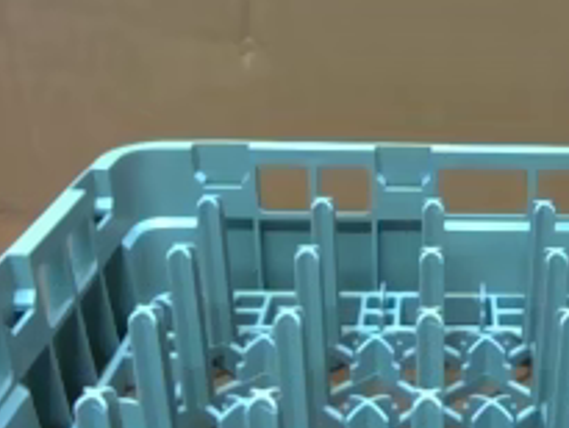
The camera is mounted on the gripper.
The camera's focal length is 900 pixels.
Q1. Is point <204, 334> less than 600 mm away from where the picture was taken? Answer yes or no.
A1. yes

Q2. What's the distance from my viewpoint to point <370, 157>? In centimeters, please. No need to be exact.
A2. 47 cm

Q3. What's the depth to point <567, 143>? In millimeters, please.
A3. 579 mm

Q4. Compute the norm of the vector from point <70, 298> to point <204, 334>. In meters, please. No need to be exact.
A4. 0.06 m

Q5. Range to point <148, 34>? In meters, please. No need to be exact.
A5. 0.61 m

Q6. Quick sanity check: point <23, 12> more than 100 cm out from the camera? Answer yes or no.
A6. no

